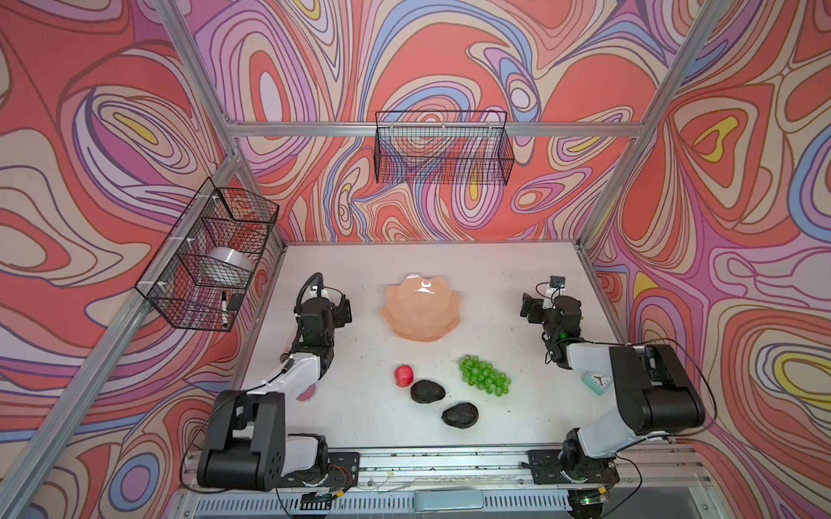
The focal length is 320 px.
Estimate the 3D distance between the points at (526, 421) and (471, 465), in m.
0.183
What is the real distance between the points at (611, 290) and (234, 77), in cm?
131.6
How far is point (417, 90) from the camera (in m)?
0.873
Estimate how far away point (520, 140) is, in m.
0.991
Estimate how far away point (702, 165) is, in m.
0.757
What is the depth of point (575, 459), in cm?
67.3
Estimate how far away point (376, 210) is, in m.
1.171
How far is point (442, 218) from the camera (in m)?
1.204
